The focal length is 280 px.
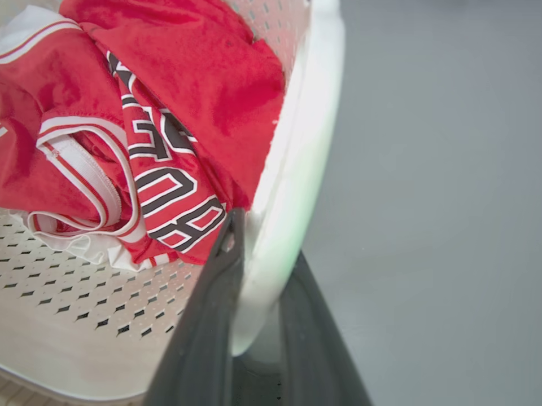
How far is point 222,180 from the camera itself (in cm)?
19.0

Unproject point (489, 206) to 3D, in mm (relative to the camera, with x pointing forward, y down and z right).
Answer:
(386, 5, 289)

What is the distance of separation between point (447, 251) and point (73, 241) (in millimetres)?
421

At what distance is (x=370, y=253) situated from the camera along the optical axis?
0.37 metres

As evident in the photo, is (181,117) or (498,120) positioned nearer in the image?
(181,117)

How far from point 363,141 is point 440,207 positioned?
13.4 cm

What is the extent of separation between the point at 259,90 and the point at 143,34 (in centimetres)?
8.6

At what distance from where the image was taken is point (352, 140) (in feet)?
1.29

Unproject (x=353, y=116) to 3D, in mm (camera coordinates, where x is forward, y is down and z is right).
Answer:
(396, -121, 114)

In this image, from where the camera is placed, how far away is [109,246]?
200mm

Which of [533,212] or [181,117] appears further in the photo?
[533,212]

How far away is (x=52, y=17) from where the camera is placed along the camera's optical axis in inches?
7.49

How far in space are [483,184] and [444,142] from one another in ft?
0.25

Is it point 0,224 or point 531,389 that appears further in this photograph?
point 531,389

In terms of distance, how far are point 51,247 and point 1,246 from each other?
0.03 metres

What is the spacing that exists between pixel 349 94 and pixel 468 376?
0.39m

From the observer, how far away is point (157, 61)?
17.3 cm

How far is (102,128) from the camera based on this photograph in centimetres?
18.6

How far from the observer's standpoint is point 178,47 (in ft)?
0.59

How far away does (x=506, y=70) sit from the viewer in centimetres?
38.1

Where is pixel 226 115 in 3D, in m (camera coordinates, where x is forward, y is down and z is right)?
(0.188, -0.060, -0.031)
